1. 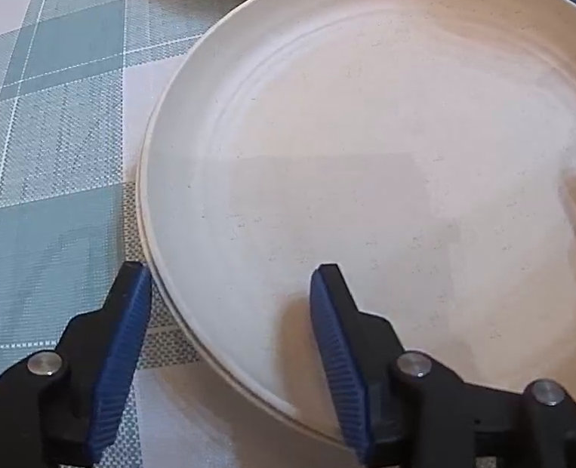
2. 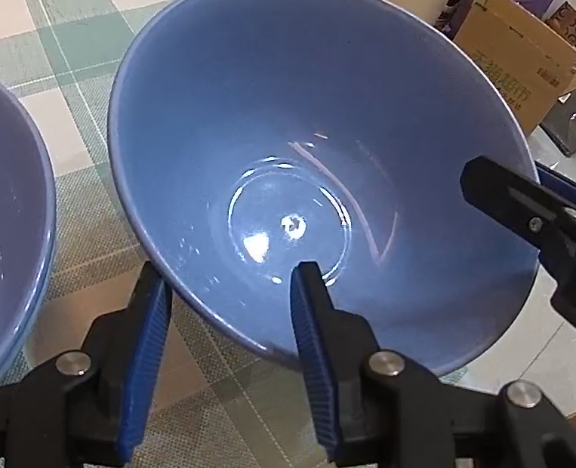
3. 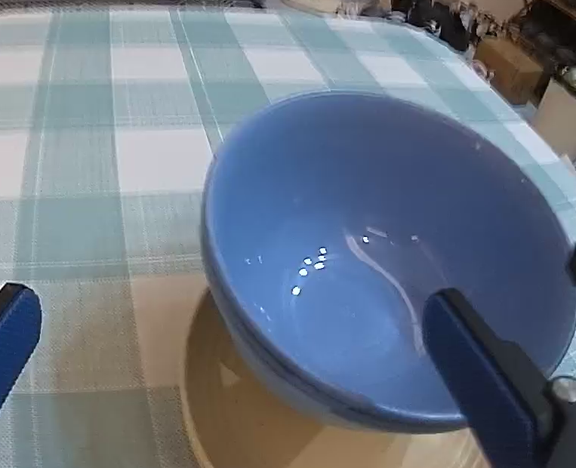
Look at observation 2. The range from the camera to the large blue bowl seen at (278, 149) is 0.22 m.
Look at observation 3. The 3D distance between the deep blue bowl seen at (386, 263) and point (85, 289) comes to 0.21 m.
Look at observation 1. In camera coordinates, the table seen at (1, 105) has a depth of 0.25 m.
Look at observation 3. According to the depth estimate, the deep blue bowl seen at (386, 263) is 0.30 m from the camera.
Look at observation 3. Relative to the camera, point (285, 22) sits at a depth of 0.69 m.
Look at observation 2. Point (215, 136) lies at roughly 0.20 m from the camera.
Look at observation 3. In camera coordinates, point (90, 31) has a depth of 0.54 m.
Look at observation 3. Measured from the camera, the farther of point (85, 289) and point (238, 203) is point (85, 289).
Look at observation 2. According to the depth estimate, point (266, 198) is 0.22 m from the camera.
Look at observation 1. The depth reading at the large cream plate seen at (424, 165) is 0.18 m.
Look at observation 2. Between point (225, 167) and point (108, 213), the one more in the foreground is point (225, 167).
